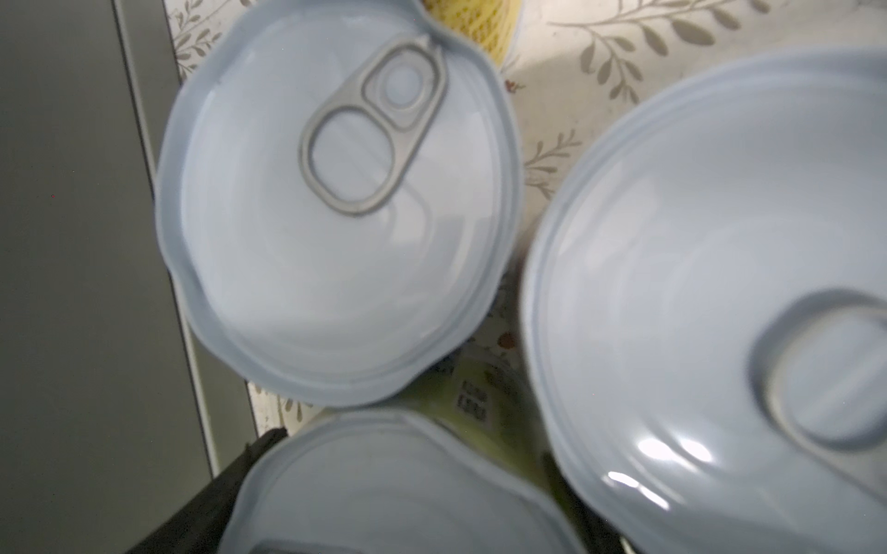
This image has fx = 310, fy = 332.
Operator: The distance from the gripper fingertips to the pale-lidded can seen at (340,174) is what?
Robot: around 3.1 inches
